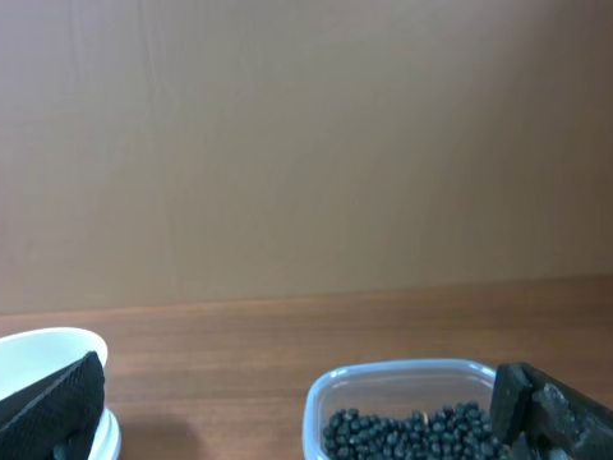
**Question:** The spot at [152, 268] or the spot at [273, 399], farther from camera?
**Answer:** The spot at [152, 268]

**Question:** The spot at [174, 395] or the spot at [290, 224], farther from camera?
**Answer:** The spot at [290, 224]

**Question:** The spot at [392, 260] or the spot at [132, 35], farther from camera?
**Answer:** The spot at [392, 260]

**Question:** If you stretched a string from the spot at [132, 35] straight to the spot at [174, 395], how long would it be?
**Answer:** Around 458mm

